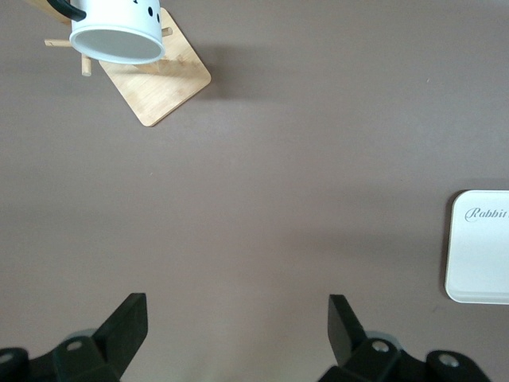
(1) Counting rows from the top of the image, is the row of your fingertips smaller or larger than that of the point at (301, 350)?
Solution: smaller
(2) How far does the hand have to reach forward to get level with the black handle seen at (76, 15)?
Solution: 13.3 cm
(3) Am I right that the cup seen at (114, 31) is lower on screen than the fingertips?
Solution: no
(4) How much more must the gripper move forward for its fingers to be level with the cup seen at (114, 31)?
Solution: 15.3 cm
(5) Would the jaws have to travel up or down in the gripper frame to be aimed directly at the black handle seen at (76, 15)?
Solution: up
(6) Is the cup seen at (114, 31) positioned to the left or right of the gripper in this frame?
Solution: left
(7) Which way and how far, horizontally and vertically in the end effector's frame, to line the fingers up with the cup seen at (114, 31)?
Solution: 13.0 cm left and 20.9 cm up
